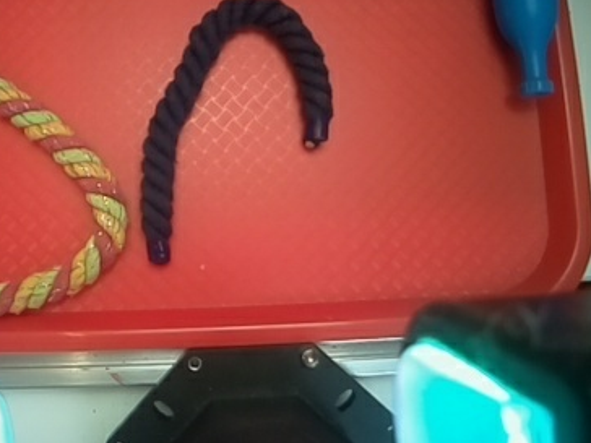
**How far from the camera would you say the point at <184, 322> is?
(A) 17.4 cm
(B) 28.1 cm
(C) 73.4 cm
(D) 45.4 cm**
B

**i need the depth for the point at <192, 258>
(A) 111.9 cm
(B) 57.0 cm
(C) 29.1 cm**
C

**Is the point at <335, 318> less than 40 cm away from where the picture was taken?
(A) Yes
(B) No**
A

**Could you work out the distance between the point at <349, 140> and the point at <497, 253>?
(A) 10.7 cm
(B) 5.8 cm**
A

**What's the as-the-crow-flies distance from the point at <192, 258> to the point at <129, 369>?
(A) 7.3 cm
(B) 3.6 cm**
A

